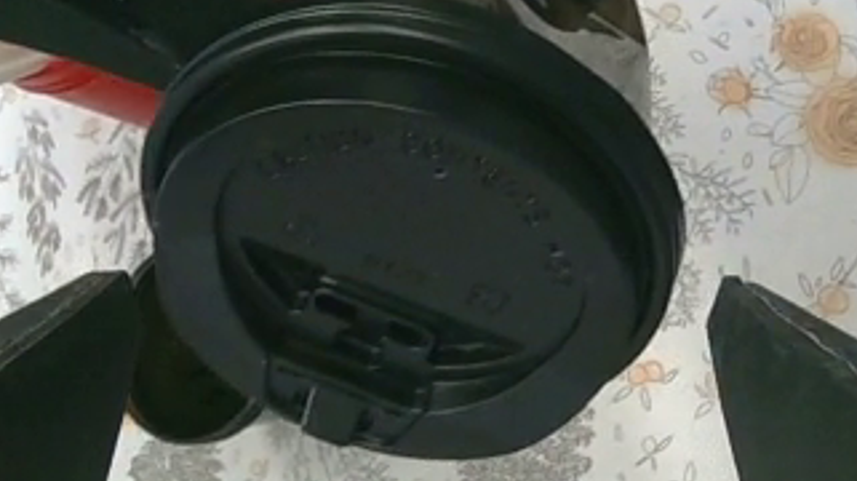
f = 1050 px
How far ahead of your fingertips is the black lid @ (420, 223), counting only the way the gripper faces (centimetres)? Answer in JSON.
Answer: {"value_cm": 1.3}
